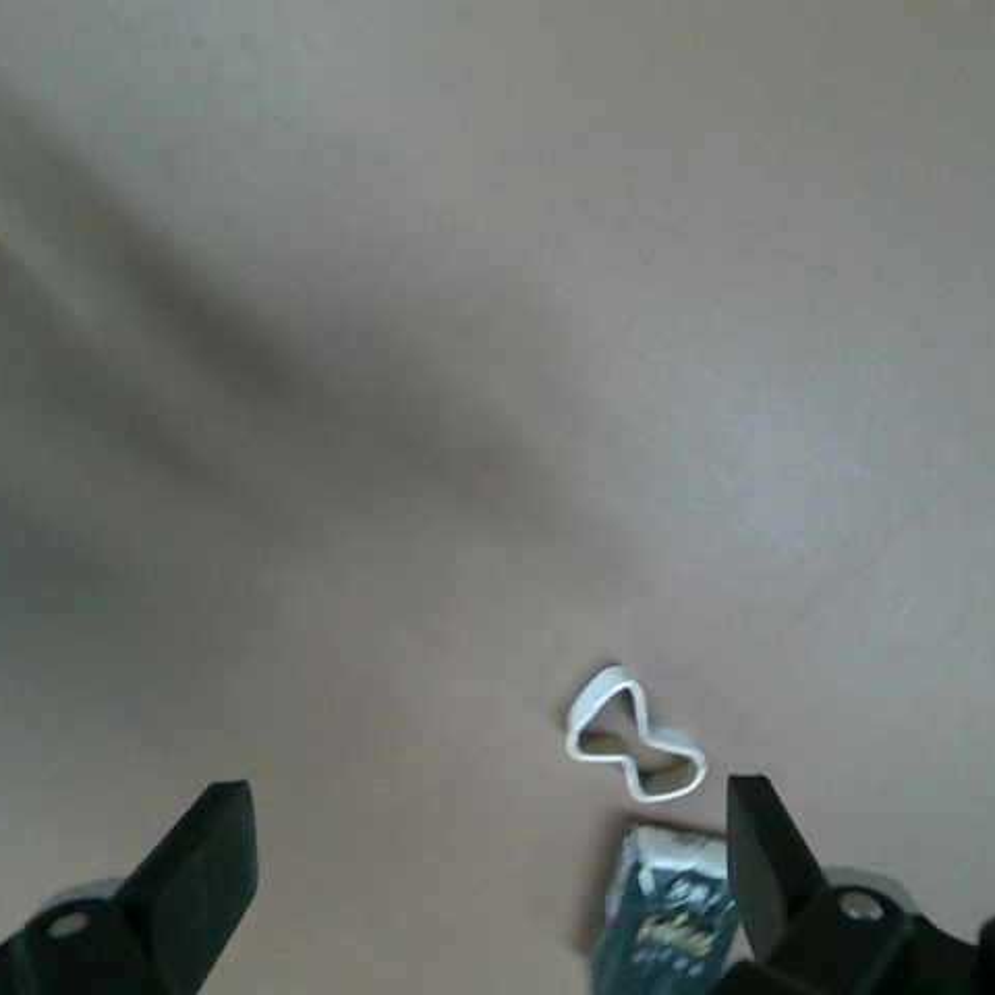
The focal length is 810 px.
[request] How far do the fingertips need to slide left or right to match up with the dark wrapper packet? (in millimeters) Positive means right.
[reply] +65
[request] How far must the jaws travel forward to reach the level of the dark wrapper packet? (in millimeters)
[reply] 144
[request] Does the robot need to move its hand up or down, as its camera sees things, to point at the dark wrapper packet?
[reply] down
